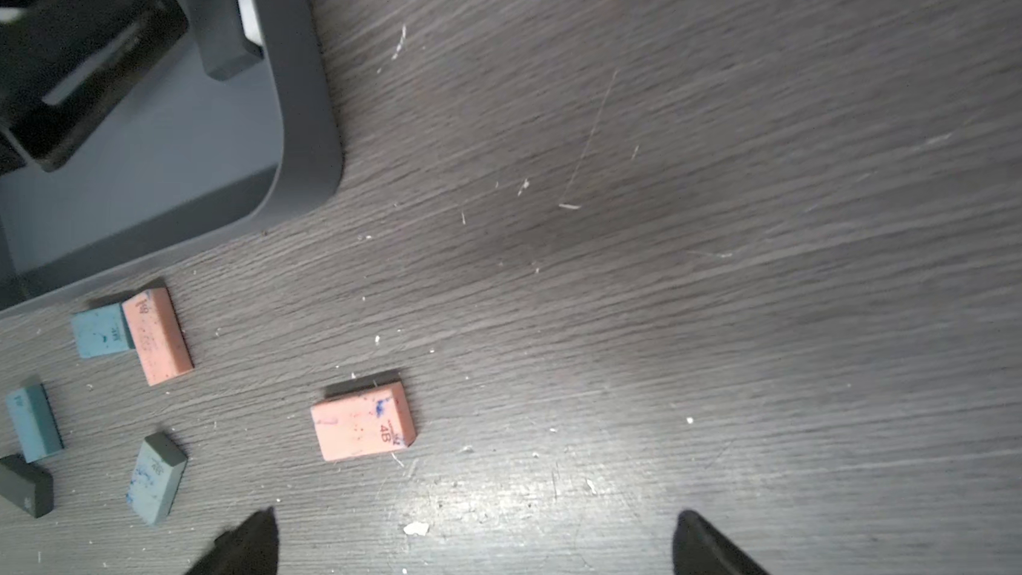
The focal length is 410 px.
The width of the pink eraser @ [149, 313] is three centimetres.
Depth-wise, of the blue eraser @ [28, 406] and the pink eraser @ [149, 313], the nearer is the pink eraser.
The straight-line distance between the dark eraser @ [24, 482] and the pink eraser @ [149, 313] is nineteen centimetres.
